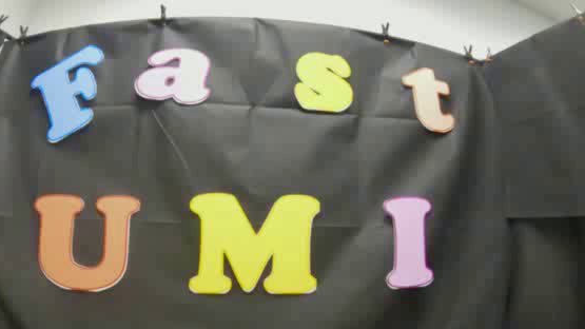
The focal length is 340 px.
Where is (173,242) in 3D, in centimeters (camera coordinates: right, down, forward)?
(-30.8, 22.4, 82.0)

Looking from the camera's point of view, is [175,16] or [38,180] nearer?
[38,180]

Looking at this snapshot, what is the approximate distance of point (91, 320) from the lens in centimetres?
69.9

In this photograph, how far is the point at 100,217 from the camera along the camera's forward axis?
0.806 m

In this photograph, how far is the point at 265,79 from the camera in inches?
40.10

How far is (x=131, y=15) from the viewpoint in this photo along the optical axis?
1047 mm

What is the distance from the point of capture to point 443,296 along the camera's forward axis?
0.873 meters

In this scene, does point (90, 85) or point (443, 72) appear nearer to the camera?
point (90, 85)

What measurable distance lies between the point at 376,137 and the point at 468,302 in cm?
64.0

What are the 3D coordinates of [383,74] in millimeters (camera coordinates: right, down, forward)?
(313, -364, 1101)

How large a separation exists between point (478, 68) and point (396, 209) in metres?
0.800

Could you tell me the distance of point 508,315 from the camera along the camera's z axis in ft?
2.746

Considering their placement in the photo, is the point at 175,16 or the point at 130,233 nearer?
the point at 130,233

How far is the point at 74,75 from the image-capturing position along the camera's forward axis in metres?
0.934

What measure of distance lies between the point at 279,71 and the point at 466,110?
2.153ft

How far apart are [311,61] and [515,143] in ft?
2.463

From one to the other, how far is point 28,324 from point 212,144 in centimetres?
81.1

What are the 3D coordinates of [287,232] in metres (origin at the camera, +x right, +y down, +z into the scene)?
(-0.013, 0.204, 0.878)

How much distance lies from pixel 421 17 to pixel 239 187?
3.707 ft

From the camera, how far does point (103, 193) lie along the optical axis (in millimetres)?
831

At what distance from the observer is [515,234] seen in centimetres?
92.0
